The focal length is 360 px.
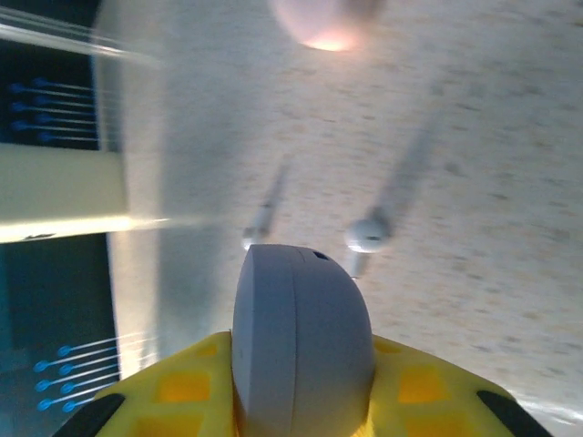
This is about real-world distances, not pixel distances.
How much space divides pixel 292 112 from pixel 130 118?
38.8 cm

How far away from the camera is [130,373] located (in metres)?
0.627

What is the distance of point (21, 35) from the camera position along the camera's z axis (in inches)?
27.08

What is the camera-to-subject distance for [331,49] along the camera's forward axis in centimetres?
16.9

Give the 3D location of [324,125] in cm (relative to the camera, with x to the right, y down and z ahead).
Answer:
(1.7, -5.2, 19.0)

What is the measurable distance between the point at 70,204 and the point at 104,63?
293mm

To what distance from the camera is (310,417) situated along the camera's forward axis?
66 millimetres

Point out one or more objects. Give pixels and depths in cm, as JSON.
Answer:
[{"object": "closed lilac charging case", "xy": [301, 337], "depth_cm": 6.7}]

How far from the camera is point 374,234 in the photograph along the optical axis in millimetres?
159

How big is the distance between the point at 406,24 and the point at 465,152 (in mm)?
61

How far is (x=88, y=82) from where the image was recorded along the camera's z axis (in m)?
0.770

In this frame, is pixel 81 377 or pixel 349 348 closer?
pixel 349 348

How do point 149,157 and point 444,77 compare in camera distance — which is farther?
point 149,157

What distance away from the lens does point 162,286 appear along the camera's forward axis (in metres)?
0.438

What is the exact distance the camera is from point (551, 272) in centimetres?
11.2

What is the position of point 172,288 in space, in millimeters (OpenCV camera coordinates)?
(-138, 76, 410)

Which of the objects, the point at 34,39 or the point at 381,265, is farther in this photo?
the point at 34,39

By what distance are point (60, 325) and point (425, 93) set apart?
0.803 metres
